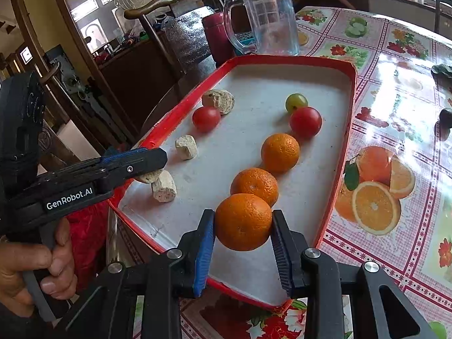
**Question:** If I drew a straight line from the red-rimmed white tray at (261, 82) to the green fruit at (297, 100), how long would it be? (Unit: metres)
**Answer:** 0.102 m

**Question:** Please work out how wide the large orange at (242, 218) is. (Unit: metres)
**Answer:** 0.032 m

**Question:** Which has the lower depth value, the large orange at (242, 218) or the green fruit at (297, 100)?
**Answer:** The large orange

